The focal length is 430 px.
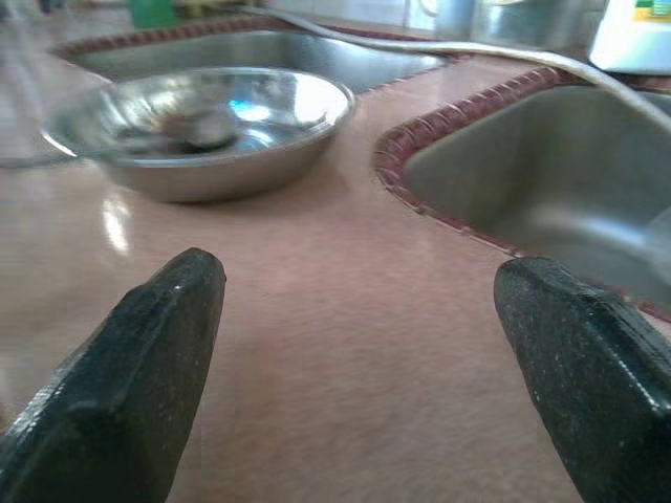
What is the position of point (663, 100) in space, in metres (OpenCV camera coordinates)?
(0.277, -0.123, 0.358)

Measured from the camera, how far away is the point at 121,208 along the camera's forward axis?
19.3 centimetres

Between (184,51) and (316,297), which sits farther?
(184,51)

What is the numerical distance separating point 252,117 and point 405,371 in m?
0.197

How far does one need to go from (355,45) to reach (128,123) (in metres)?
0.413

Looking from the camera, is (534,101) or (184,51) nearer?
(534,101)

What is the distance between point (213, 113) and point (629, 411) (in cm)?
24.9

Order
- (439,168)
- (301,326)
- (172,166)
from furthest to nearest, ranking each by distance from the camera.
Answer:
(439,168)
(172,166)
(301,326)

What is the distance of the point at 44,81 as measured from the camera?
393 millimetres

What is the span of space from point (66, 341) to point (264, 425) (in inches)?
2.77

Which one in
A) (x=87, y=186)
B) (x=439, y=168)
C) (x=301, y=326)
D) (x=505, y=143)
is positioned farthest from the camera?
(x=505, y=143)

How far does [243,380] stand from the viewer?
11.4 centimetres

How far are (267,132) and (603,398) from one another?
0.221 m

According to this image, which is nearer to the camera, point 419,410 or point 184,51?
point 419,410

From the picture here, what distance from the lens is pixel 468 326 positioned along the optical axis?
0.128 meters

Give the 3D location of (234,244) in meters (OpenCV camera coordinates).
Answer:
(-0.040, 0.000, 0.166)

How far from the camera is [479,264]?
0.152 metres

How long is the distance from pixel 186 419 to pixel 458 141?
0.880 feet

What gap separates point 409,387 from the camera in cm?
11.1

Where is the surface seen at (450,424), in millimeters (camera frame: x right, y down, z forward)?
(28, 43, 102)

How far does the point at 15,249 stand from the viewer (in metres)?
0.168

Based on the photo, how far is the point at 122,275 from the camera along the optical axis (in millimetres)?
153

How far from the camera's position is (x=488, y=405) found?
0.349ft
